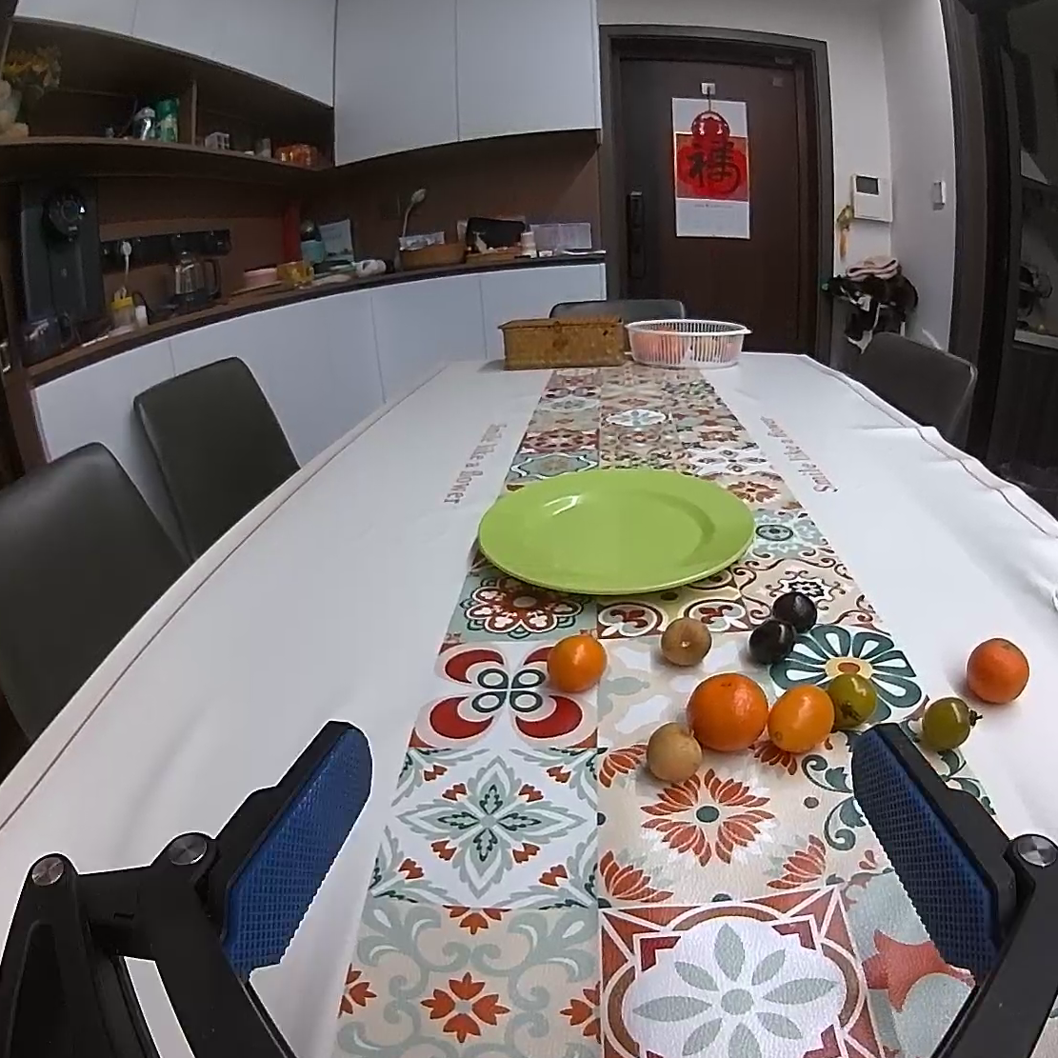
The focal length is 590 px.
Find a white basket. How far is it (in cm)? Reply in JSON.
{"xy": [668, 341], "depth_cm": 113.2}
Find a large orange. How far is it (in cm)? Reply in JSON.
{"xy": [726, 710], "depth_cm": 26.5}
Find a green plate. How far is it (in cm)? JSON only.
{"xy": [599, 529], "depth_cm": 48.9}
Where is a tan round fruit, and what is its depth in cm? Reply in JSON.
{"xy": [673, 753], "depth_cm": 25.4}
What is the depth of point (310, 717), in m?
0.302
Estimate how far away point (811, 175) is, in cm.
206.0
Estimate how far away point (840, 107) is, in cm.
180.9
